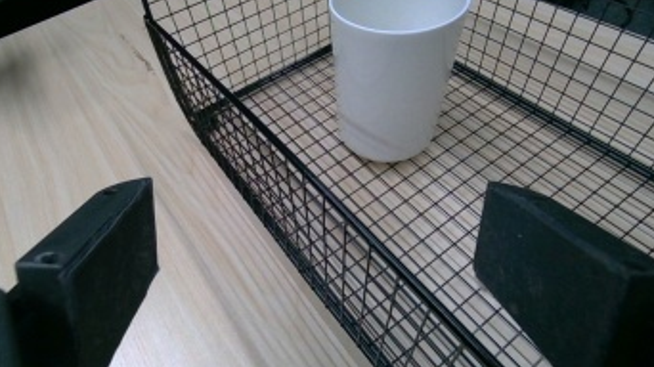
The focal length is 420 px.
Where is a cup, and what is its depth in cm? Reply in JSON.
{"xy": [398, 2], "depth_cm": 25.7}
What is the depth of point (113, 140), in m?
0.346
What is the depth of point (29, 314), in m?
0.062
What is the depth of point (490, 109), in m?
0.310
